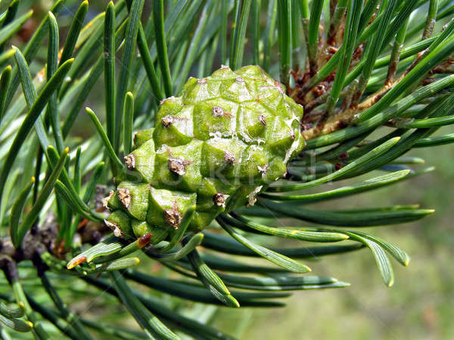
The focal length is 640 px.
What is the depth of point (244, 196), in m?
0.122
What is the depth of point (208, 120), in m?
0.117
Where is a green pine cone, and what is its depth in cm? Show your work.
Position in the image: (206, 153)
Edges: (111, 227), (284, 93)
Apparent size = √((284 - 111)² + (227 - 93)²) = 219 px
True size ≈ 4.0 cm
Depth = focal length · true size / apparent size = 640 · 4.0 / 219 = 11.7 cm
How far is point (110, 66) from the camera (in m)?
0.113
